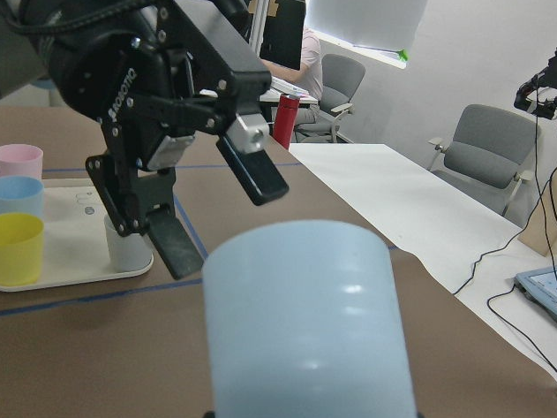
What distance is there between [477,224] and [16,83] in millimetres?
1272

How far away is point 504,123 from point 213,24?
8.434ft

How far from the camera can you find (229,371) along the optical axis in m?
0.122

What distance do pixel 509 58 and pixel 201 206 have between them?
2.436 meters

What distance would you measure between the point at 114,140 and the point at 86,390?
31.1cm

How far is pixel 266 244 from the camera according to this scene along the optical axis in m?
0.130

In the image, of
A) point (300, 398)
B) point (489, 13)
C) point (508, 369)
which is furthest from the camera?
point (489, 13)

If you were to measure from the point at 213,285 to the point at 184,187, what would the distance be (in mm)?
782

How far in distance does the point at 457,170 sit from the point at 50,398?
8.325 feet

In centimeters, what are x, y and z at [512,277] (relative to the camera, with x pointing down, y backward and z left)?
(17.6, -104.5, -59.9)

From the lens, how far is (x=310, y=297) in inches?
4.72

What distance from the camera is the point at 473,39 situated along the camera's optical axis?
2651mm

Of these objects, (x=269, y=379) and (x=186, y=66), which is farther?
(x=186, y=66)

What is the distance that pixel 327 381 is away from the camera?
0.366 ft

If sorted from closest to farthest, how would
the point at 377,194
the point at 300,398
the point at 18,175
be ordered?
1. the point at 300,398
2. the point at 18,175
3. the point at 377,194

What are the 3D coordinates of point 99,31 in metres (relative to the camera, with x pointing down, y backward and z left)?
(-0.112, -0.257, 0.113)

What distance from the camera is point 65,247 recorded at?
646mm

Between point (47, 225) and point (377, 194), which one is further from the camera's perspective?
point (377, 194)

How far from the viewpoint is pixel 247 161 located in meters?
0.258

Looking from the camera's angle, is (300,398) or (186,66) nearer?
(300,398)

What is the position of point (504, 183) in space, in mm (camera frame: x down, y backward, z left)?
(-149, -2378, -1318)

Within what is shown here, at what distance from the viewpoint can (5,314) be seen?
51.6 cm

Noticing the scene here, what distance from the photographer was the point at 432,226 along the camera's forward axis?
1.202 meters
